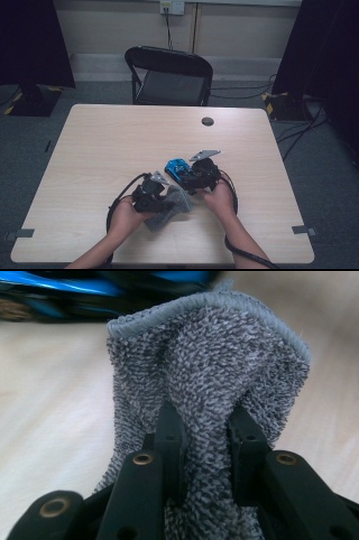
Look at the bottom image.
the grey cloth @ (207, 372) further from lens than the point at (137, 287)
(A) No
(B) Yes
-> A
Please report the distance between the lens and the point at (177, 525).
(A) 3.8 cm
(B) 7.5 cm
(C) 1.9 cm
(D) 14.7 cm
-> B
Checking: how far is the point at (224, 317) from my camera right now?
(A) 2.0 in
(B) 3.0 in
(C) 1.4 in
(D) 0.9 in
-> B
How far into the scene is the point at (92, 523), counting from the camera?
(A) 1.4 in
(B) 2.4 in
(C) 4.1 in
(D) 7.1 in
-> B
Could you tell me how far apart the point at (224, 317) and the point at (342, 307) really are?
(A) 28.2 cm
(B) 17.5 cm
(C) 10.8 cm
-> B
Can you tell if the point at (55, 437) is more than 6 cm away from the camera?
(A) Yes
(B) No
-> A
